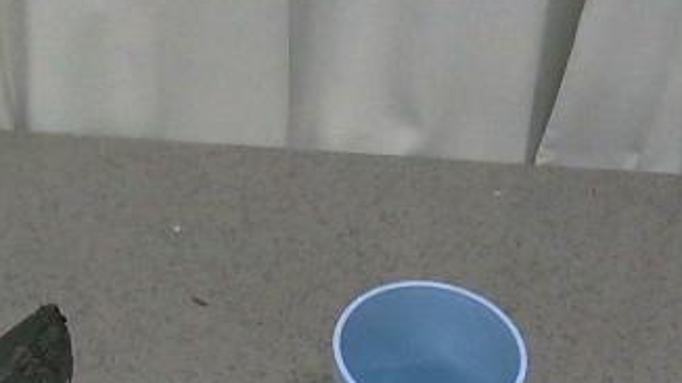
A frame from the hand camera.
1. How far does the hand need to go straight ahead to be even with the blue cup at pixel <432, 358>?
22.1 centimetres
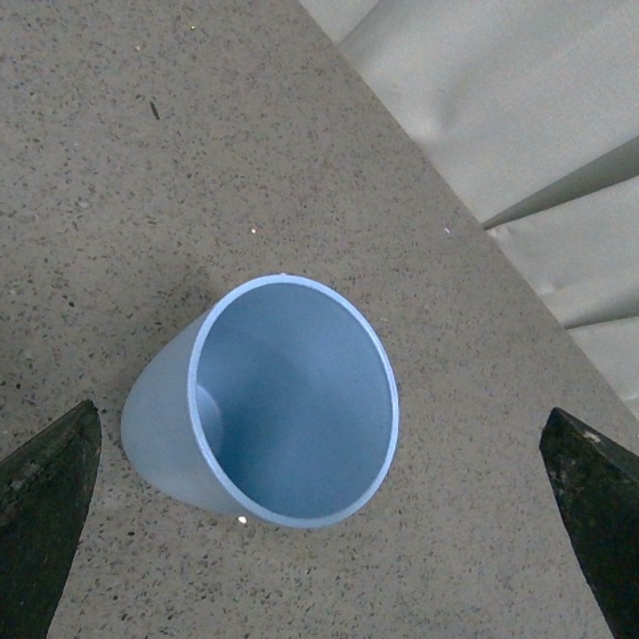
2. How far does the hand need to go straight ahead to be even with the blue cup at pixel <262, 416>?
10.8 centimetres
